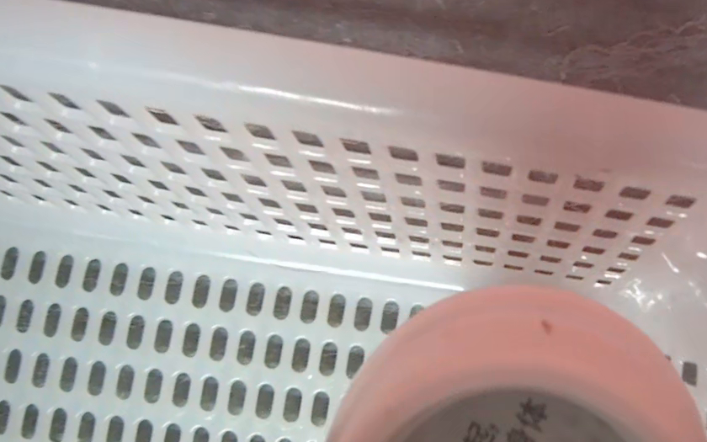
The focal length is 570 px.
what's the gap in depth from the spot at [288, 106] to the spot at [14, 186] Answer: About 9.4cm further away.
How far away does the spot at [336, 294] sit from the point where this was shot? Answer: The spot at [336, 294] sits about 21.3cm away.
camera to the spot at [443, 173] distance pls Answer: Depth: 13.0cm.
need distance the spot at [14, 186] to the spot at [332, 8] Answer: I get 11.7cm.
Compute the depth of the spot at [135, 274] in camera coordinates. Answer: Roughly 22.8cm.
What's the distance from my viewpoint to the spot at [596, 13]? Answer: Roughly 20.6cm.
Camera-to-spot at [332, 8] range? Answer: I'd say 22.9cm.
